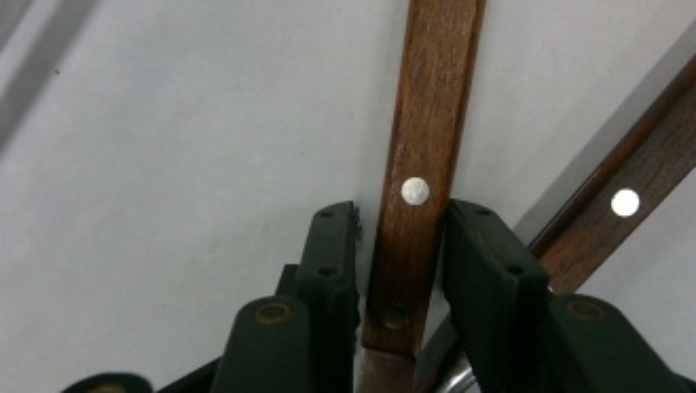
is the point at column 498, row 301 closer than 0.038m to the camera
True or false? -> false
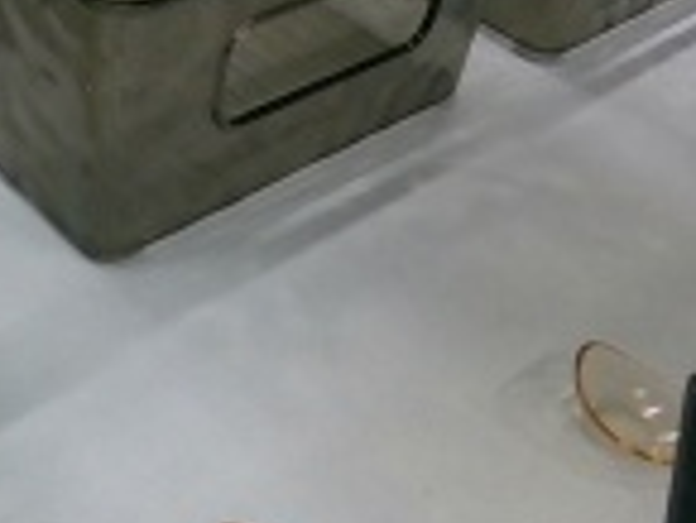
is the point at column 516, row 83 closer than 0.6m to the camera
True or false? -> true
